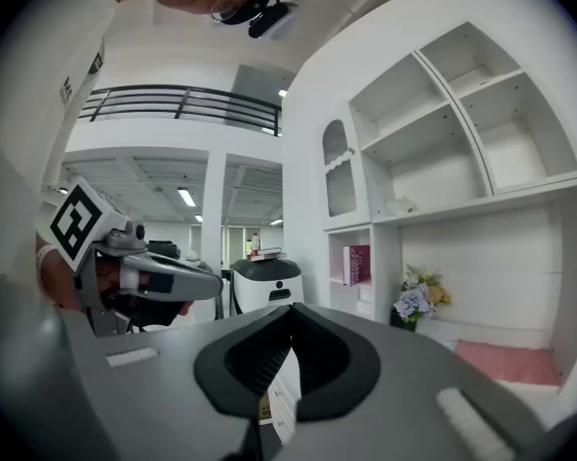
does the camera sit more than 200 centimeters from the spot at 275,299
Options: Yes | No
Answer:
No
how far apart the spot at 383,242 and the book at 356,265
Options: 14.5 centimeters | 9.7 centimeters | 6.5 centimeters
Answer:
14.5 centimeters
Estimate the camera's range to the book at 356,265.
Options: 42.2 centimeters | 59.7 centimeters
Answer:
59.7 centimeters
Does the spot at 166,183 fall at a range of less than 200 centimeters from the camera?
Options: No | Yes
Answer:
No
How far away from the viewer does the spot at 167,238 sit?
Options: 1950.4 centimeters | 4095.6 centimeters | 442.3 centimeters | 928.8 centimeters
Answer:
442.3 centimeters
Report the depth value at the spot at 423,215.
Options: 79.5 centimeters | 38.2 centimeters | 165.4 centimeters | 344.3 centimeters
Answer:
38.2 centimeters
